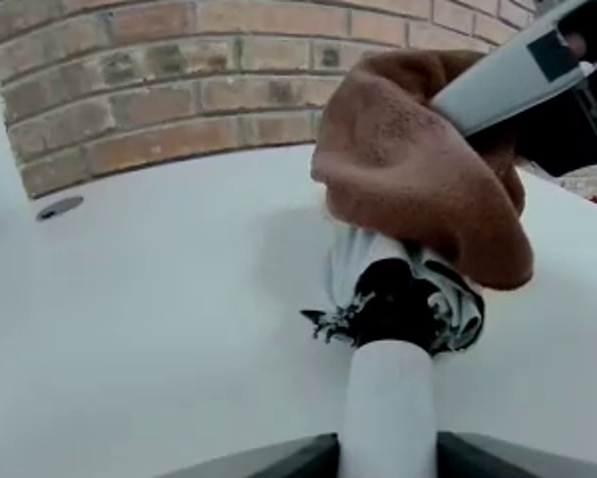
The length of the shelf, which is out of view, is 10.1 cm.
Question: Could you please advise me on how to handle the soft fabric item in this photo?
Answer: Grip it gently by a raised fold and lift it slowly so that it doesn't snag.

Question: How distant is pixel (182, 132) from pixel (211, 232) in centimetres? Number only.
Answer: 28.8

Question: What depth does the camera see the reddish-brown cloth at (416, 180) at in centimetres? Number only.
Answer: 11.9

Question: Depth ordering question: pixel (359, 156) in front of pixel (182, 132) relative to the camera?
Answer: yes

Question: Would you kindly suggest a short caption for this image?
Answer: Brown cloth held over a white surface

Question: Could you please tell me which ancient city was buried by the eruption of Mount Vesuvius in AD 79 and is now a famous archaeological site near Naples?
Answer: The city was Pompeii, although nearby Herculaneum was buried as well.

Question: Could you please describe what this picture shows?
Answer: A brown cloth hangs from a grey and black device above a white surface, with a bunched white and black item below it, a pale cylindrical part in the foreground and a brick wall behind.

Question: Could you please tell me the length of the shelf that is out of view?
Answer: 10.1 cm

